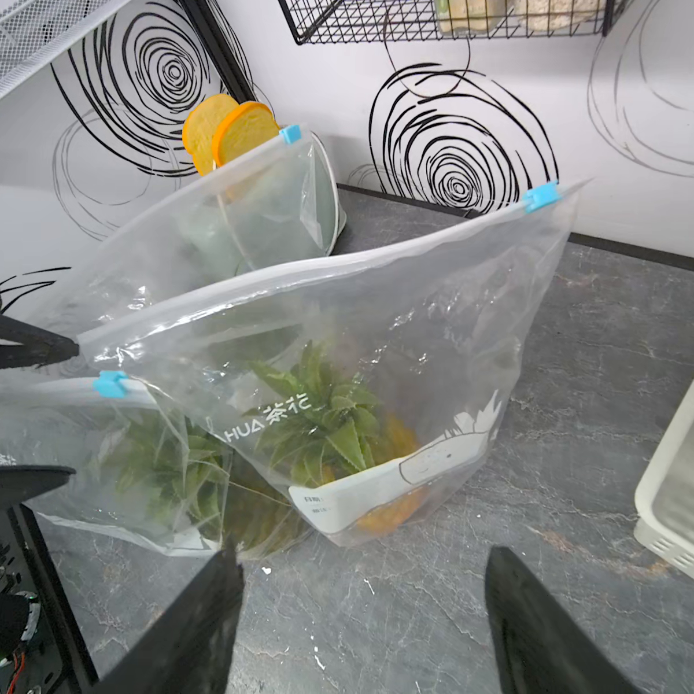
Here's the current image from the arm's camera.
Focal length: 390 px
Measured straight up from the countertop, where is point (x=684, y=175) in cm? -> 7.7 centimeters
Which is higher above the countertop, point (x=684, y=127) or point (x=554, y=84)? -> point (x=554, y=84)
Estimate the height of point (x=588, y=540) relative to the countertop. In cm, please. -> 0.0 centimeters
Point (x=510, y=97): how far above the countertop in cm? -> 14.7 centimeters
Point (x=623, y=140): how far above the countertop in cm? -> 10.7 centimeters
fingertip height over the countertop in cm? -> 30.9 centimeters
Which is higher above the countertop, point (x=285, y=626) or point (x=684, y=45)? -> point (x=684, y=45)
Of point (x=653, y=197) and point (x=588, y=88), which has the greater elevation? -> point (x=588, y=88)
